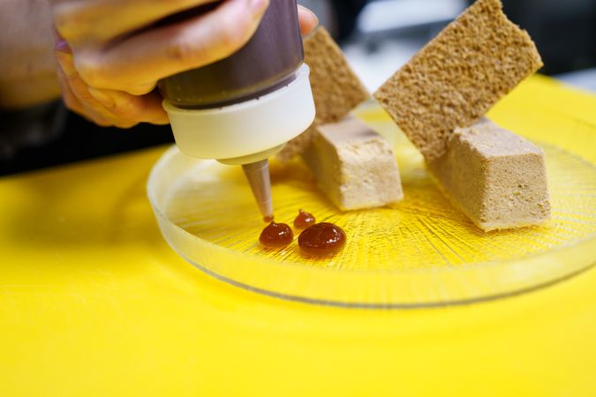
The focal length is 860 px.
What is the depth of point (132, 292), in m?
0.349
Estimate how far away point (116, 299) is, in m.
0.345
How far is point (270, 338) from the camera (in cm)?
31.3
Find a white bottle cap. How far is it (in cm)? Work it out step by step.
Pixel: (245, 124)
Endpoints: (176, 142), (313, 107)
Apparent span = √((313 - 176)² + (142 - 107)²) = 141 px
Physical span ≈ 5.3 cm
Depth = focal length × physical span / apparent span = 860 × 5.3 / 141 = 32.3 cm
